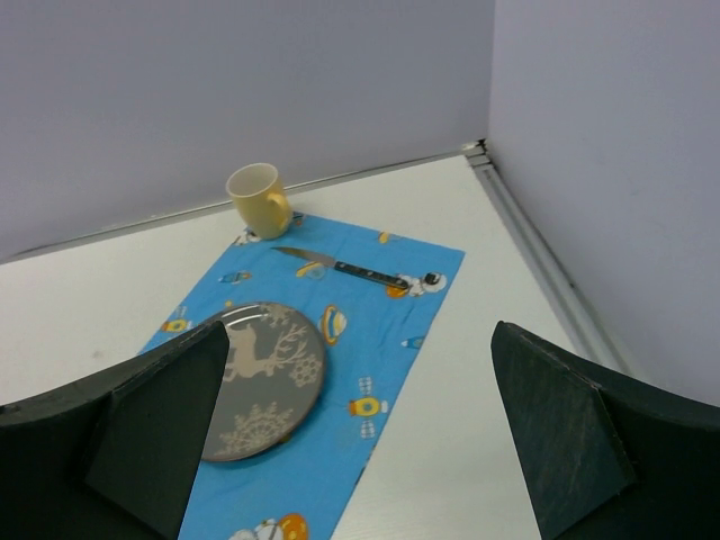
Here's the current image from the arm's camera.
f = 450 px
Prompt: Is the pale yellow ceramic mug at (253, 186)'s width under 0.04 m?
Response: no

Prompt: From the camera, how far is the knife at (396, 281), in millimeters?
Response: around 612 mm

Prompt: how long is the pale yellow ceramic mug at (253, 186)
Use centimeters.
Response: around 11.6 cm

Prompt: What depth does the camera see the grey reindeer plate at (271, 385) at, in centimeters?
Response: around 53.2 cm

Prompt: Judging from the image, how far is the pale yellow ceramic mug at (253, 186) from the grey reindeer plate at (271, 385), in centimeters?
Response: around 31.9 cm

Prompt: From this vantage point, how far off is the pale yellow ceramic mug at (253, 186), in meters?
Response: around 0.693 m

